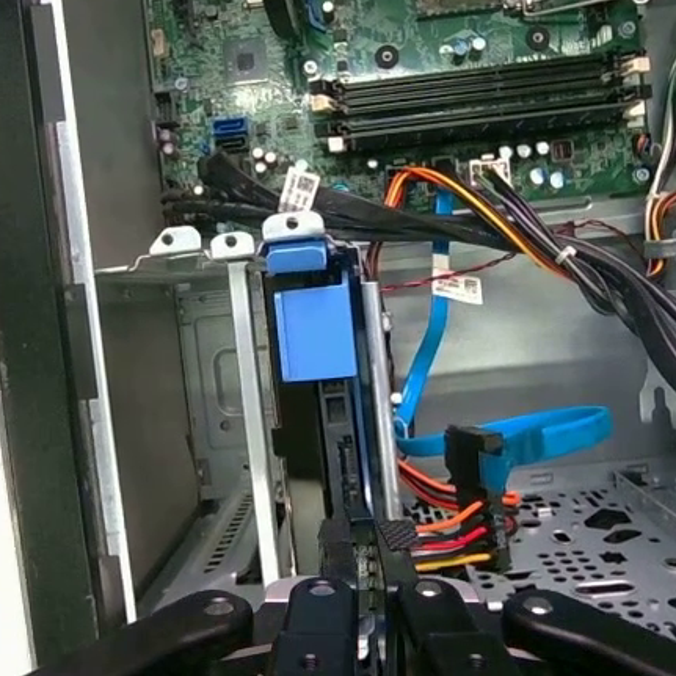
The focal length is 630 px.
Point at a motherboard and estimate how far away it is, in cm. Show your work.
Position in the image: (347, 52)
Edges: (152, 63), (646, 63)
Apparent size = 646 − 152 = 494 px
True size ≈ 24.0 cm
Depth = focal length × true size ÷ apparent size = 630 × 24.0 ÷ 494 = 30.6 cm
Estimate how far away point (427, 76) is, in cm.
30.7
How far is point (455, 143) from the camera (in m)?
0.306
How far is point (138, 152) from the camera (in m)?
0.279
